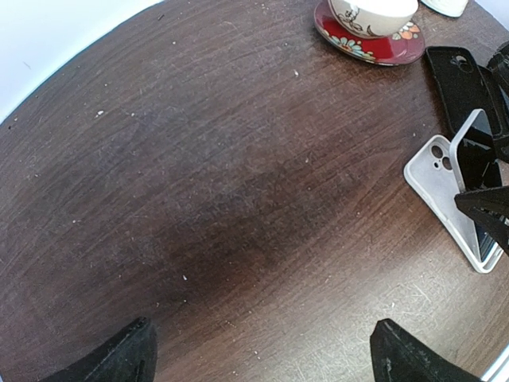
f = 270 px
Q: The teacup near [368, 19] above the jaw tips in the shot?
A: yes
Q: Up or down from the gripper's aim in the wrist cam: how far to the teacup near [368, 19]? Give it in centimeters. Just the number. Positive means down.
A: -17.1
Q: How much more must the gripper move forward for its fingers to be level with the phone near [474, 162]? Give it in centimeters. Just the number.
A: 11.8
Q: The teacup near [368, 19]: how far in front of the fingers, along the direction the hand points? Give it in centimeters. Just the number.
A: 23.7
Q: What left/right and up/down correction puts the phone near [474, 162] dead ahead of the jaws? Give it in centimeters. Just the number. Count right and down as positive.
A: [+18.4, -4.0]
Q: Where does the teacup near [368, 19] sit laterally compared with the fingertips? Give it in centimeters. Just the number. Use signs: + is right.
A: +11.6
